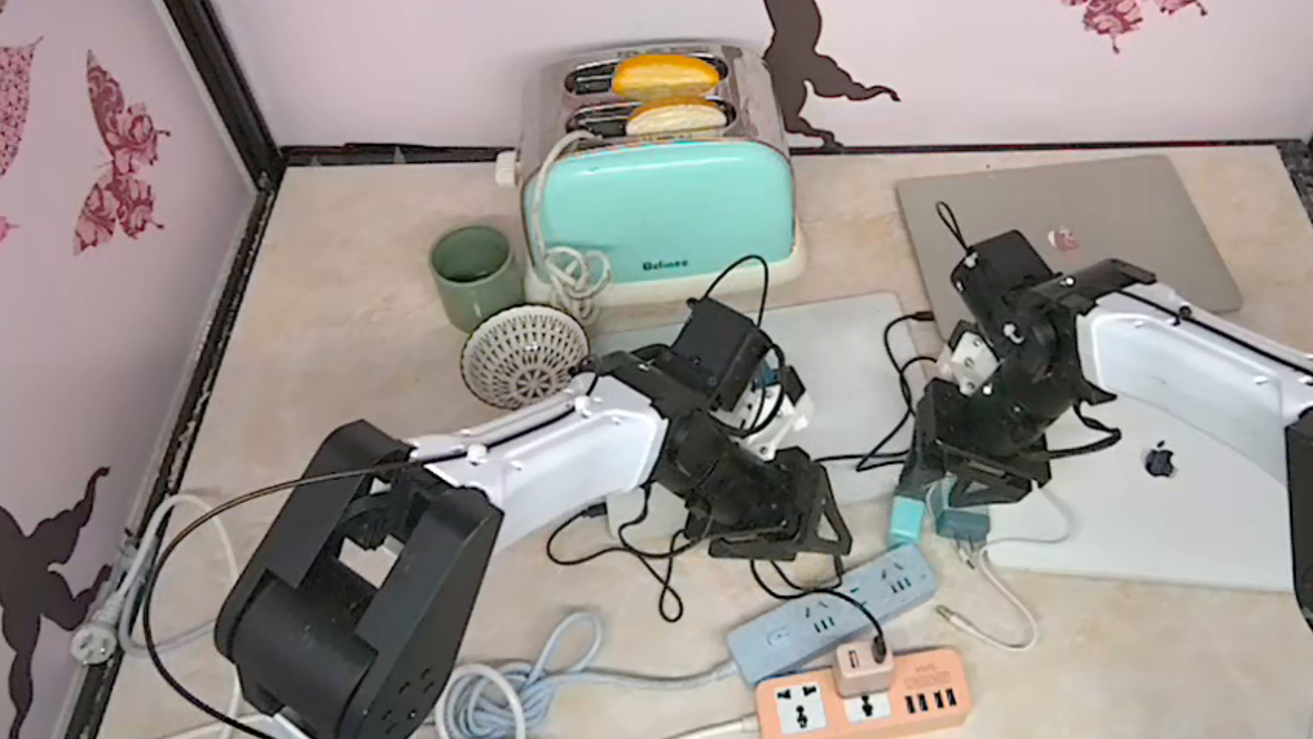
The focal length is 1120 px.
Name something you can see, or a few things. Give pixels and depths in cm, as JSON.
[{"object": "pink charger on orange strip", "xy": [857, 673], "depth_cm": 80.6}, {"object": "green ceramic cup", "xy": [475, 273], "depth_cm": 107.4}, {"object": "front orange bread slice", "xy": [658, 118], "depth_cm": 99.8}, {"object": "orange power strip", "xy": [928, 691], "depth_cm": 83.7}]
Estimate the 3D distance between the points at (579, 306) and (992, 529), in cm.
41.5
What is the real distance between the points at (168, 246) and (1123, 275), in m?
0.877
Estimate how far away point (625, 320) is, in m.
1.079
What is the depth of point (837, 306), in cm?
110.1
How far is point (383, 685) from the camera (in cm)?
47.9
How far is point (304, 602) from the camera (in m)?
0.501
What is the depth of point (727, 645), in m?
0.869
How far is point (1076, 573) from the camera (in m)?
0.915
